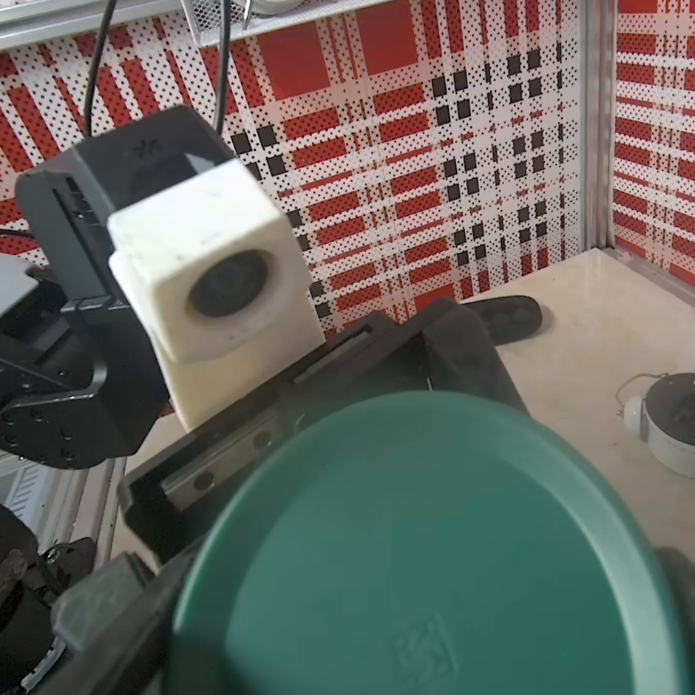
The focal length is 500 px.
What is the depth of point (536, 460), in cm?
9.1
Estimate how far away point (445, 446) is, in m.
0.09
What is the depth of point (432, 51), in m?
0.63
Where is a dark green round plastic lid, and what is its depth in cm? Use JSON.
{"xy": [426, 607], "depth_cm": 8.1}
